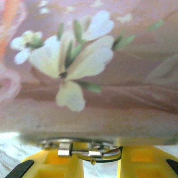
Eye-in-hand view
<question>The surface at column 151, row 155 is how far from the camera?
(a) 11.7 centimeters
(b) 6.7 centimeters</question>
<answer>(b)</answer>
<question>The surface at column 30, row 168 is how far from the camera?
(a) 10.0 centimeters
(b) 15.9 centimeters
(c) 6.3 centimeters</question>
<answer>(c)</answer>
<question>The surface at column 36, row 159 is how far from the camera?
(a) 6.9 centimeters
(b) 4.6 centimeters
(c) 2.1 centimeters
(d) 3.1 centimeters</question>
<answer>(a)</answer>
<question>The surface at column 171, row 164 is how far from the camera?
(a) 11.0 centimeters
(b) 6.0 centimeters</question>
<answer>(b)</answer>
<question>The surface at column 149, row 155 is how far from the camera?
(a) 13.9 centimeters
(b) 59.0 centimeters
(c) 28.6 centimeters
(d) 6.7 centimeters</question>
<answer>(d)</answer>
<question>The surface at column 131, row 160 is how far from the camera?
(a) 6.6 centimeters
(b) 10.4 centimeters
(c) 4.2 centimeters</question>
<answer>(a)</answer>
